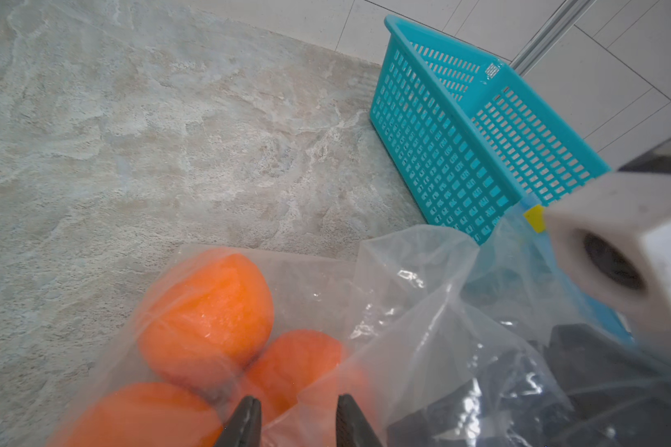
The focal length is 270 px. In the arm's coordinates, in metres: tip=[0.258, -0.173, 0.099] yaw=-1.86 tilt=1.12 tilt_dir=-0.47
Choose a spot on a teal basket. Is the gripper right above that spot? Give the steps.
Teal basket: at (480, 144)
Where the gripper would land: (246, 427)
Error right in the picture ~ 0.163 m
Error up in the picture ~ 0.191 m
Picture right, in the arm's axes = (cos(yaw), sin(yaw)) = (cos(-1.86), sin(-1.86)) = (-0.285, -0.958)
Picture up, in the arm's axes = (-sin(yaw), cos(yaw)) = (0.958, -0.285)
Move = error right * picture right + error up * picture up = 0.163 * (-0.285, -0.958) + 0.191 * (0.958, -0.285) = (0.137, -0.211) m
New position = tip + move = (0.258, -0.173) + (0.137, -0.211) = (0.395, -0.384) m
Length of the move = sqrt(0.137**2 + (-0.211)**2) = 0.252 m
Lined up (within 0.02 m)? 0.252 >= 0.02, so no
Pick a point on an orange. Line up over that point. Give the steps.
Orange: at (209, 315)
Where the gripper would land: (246, 427)
Error right in the picture ~ -0.033 m
Error up in the picture ~ 0.044 m
Picture right, in the arm's axes = (cos(yaw), sin(yaw)) = (cos(-1.86), sin(-1.86)) = (-0.285, -0.958)
Picture up, in the arm's axes = (-sin(yaw), cos(yaw)) = (0.958, -0.285)
Move = error right * picture right + error up * picture up = -0.033 * (-0.285, -0.958) + 0.044 * (0.958, -0.285) = (0.052, 0.019) m
New position = tip + move = (0.258, -0.173) + (0.052, 0.019) = (0.310, -0.154) m
Length of the move = sqrt(0.052**2 + 0.019**2) = 0.055 m
Lined up already (within 0.02 m)? 0.055 >= 0.02, so no
